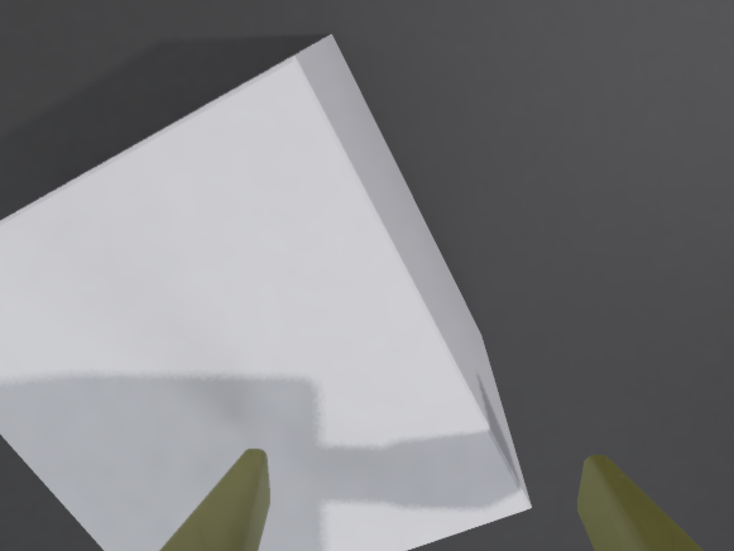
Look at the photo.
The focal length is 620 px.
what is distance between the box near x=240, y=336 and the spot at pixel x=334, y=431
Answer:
As the crow flies, the box near x=240, y=336 to the spot at pixel x=334, y=431 is 3.4 cm.
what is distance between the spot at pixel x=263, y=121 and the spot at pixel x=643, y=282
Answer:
As the crow flies, the spot at pixel x=263, y=121 to the spot at pixel x=643, y=282 is 17.3 cm.
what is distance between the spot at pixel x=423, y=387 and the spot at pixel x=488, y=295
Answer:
As the crow flies, the spot at pixel x=423, y=387 to the spot at pixel x=488, y=295 is 10.1 cm.
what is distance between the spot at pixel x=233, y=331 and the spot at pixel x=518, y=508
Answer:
As the crow flies, the spot at pixel x=233, y=331 to the spot at pixel x=518, y=508 is 8.7 cm.
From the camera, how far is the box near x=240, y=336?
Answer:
The box near x=240, y=336 appears at a camera distance of 14.4 cm.
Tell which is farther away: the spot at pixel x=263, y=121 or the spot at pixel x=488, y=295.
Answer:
Out of the spot at pixel x=263, y=121 and the spot at pixel x=488, y=295, the one further from the camera is the spot at pixel x=488, y=295.
